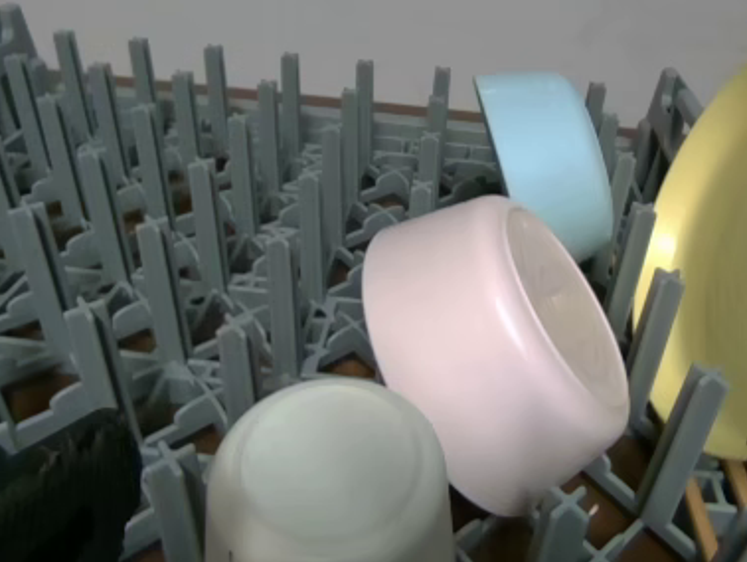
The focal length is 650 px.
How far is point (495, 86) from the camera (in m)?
0.312
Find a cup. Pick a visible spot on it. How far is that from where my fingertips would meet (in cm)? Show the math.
Where the fingertips would meet: pixel (431, 438), depth ≈ 9.5 cm
Cup: pixel (325, 471), depth ≈ 15.2 cm
Ahead = object depth - fingertip depth = 15.2 - 9.5 = 5.7 cm
Right of the fingertips ≈ -2.6 cm
Down from the fingertips ≈ 2.8 cm
Distance = √(ahead² + right² + down²) = √(5.7² + (-2.6)² + 2.8²) = 6.9 cm
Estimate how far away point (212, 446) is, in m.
0.270
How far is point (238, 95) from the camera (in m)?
0.593
